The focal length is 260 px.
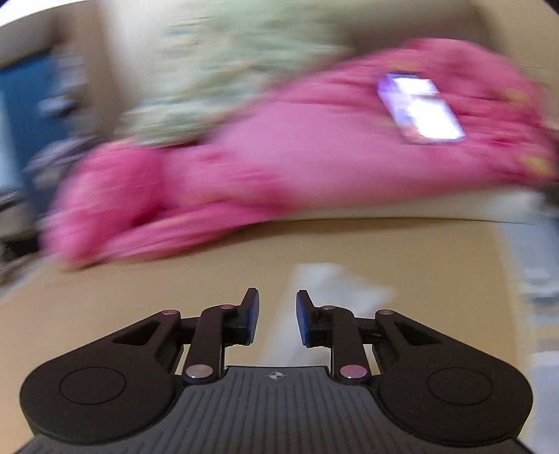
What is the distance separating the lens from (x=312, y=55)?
504 mm

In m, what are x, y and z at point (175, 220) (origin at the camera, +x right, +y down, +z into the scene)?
(-0.224, -0.029, 0.539)

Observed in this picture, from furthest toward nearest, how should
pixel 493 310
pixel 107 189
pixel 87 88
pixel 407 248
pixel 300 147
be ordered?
pixel 87 88, pixel 107 189, pixel 300 147, pixel 407 248, pixel 493 310

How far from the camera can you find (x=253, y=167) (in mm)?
447

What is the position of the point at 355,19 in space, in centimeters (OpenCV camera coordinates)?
(21.1, -59.1, 51.6)

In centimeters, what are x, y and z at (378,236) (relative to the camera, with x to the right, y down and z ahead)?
(15.6, 0.4, 39.4)

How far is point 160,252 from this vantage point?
0.566 meters

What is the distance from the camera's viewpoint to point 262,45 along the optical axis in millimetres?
532

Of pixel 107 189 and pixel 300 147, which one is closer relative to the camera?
pixel 300 147

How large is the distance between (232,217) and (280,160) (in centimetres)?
15.9

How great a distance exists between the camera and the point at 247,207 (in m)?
0.503

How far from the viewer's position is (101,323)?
38.4 cm

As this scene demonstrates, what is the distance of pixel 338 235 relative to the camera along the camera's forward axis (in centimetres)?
43.1

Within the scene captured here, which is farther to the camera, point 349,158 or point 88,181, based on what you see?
point 88,181

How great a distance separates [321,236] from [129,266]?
46.3 centimetres

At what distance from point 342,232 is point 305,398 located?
402 millimetres

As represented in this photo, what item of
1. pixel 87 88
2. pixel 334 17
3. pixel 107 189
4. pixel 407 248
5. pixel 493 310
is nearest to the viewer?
pixel 493 310

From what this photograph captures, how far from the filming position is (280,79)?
1.724ft

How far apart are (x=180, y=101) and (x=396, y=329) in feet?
2.422

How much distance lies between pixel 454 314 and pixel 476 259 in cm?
10.9

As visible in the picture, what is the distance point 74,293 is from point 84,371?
2.266 feet

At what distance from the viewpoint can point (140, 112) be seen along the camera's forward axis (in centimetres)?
68.8

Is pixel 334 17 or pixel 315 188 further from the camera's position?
pixel 334 17
